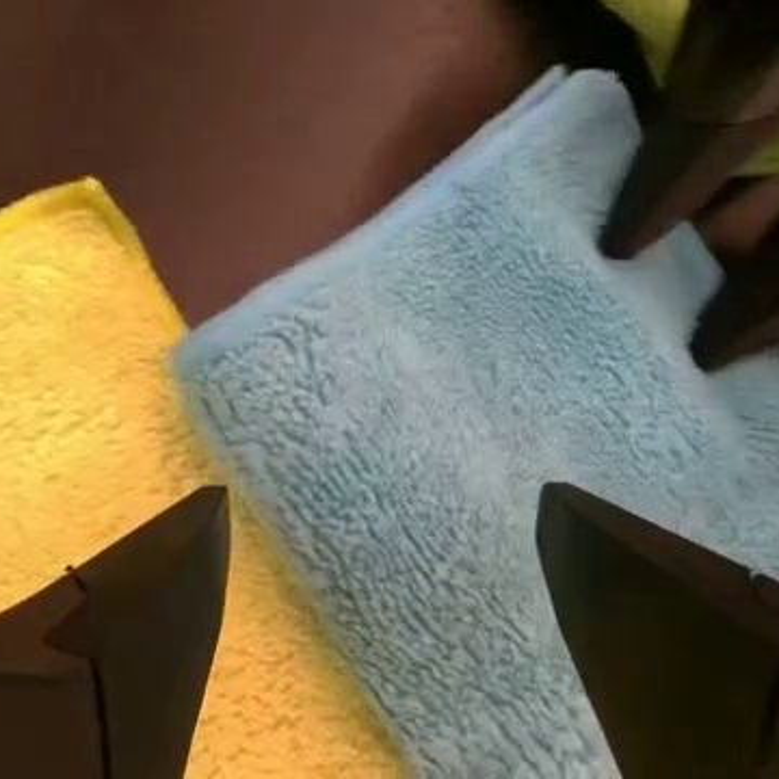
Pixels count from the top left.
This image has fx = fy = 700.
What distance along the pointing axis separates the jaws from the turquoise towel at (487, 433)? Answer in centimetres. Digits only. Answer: 4.3
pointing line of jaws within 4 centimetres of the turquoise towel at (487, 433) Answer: yes
